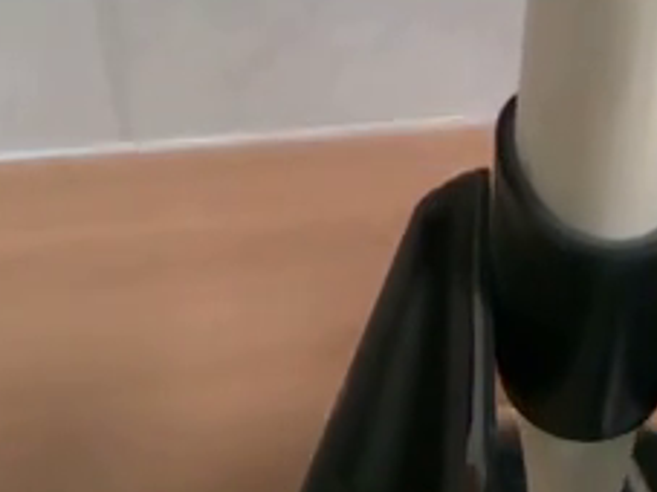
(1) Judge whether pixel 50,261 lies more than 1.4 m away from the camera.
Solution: no
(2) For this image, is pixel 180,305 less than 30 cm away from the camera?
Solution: no
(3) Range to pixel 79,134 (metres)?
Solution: 0.697 m
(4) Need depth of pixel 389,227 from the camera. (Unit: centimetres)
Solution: 61.0 cm
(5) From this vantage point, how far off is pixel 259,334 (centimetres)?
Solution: 54.0 cm
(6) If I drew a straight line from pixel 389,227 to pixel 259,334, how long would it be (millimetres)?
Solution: 121 mm
